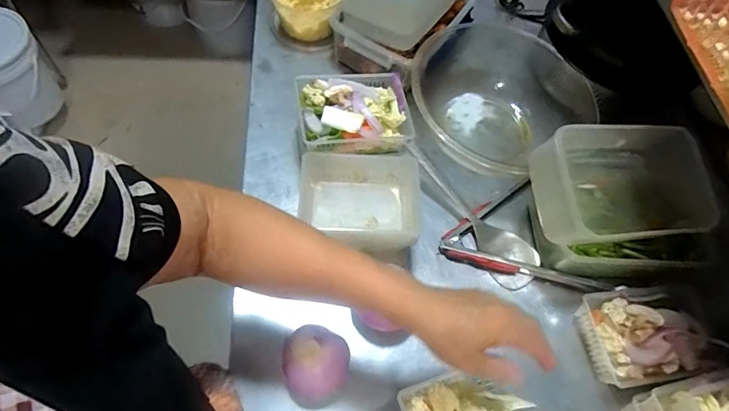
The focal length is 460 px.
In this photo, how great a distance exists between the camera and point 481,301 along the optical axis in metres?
0.42

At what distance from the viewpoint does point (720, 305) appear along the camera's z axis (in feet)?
2.67

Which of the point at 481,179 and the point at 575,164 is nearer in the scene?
the point at 575,164

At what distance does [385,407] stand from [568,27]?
652 millimetres

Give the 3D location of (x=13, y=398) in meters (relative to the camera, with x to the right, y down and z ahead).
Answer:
(-0.132, 0.073, 0.179)

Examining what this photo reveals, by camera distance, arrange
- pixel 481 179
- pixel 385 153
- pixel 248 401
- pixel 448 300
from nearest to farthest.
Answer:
pixel 448 300 < pixel 248 401 < pixel 385 153 < pixel 481 179

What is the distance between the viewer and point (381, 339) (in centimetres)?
58.9

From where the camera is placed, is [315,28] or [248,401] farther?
[315,28]

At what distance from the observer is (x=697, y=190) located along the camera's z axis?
663 mm

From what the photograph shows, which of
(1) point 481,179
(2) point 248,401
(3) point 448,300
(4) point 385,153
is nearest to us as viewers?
(3) point 448,300

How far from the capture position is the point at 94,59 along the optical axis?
1.96 m

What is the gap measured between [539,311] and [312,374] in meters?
0.32

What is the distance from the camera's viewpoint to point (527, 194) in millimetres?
719

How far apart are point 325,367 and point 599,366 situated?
1.150 ft

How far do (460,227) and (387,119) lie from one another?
0.619ft

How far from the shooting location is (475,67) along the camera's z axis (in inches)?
32.94

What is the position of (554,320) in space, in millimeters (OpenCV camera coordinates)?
(263, 157, 630)

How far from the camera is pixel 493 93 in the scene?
0.83 meters

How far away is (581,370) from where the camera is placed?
0.61 meters

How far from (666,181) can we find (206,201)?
0.65 meters

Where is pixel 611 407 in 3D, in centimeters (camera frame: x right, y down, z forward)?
(32.1, 26.1, 59.8)

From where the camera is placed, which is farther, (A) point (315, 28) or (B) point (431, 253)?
(A) point (315, 28)

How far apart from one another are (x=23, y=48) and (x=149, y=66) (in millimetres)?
439
